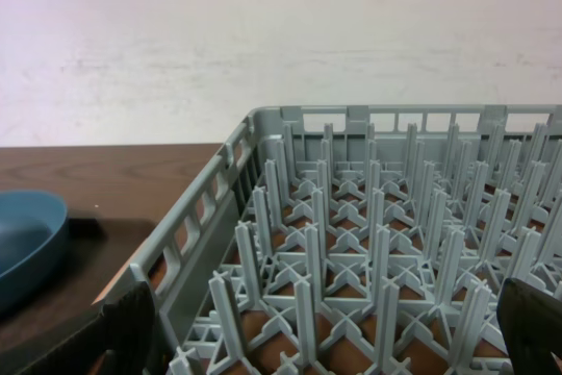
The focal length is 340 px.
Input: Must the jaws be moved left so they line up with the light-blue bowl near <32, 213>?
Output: Yes.
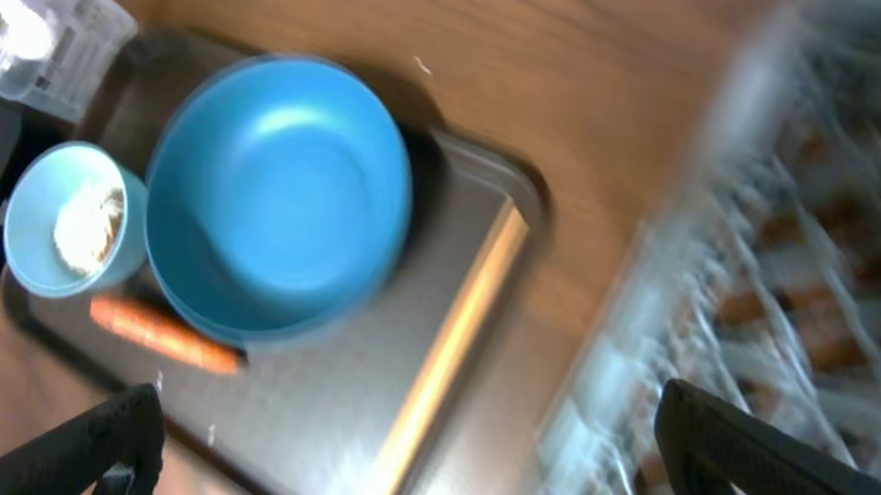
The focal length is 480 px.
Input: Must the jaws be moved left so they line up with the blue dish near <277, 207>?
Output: Yes.
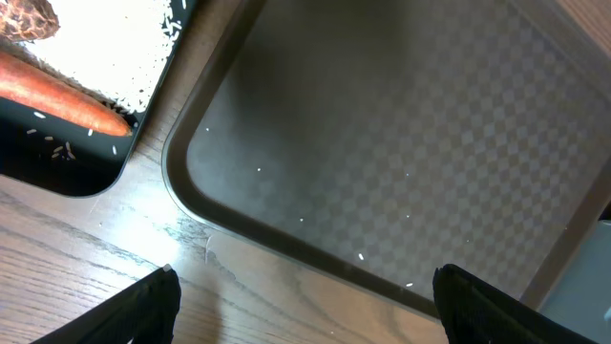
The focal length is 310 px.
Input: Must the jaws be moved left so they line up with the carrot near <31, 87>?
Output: Yes.
